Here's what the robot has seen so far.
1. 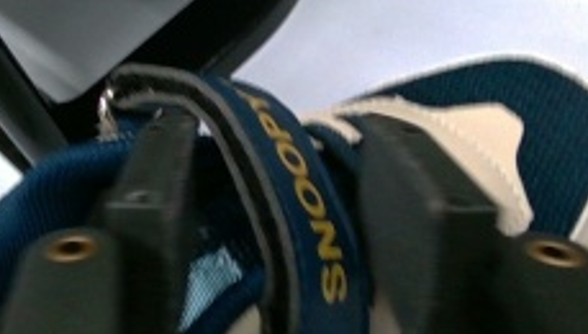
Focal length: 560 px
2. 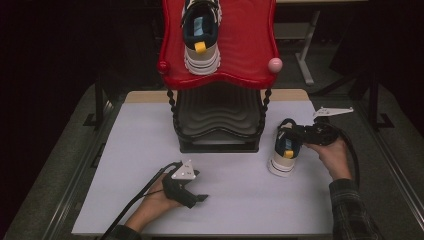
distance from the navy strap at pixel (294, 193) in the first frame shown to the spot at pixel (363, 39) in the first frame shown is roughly 6.1 inches
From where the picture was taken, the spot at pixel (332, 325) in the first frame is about 3.4 inches away.
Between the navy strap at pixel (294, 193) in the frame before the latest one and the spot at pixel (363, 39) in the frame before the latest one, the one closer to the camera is the navy strap at pixel (294, 193) in the frame before the latest one.
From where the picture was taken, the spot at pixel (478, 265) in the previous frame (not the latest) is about 3.0 inches away.
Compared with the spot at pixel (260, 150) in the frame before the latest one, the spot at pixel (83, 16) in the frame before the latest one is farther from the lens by 6.7 inches.
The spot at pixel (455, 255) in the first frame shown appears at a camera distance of 3.0 inches.
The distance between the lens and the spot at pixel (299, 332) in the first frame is 3.3 inches.
